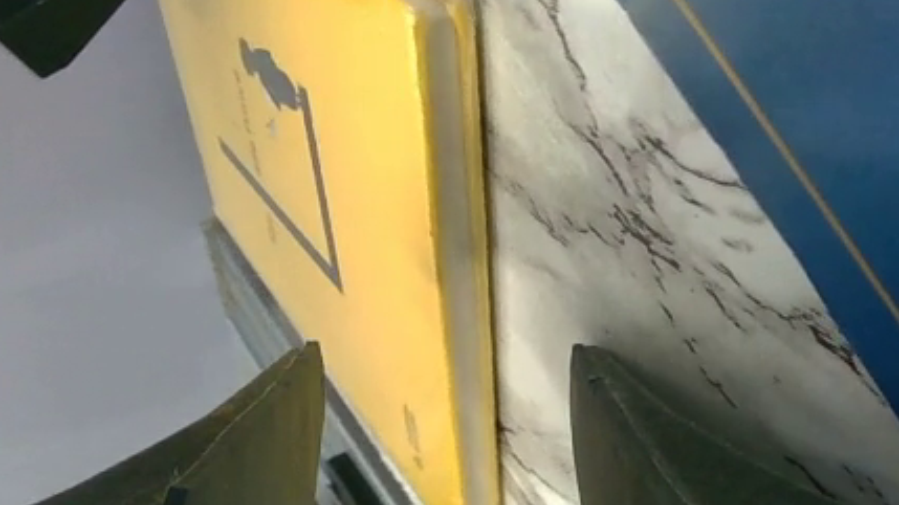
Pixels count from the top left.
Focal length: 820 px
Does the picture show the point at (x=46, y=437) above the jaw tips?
No.

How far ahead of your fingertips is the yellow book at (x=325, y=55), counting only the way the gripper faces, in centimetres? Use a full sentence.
The approach depth from the fingertips to the yellow book is about 6.5 cm.

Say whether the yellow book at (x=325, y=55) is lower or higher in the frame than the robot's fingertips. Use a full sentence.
The yellow book at (x=325, y=55) is higher in the frame.

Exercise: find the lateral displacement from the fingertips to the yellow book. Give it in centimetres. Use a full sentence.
In the left-right direction, the yellow book is displaced from the claw by 2.6 cm to the left.

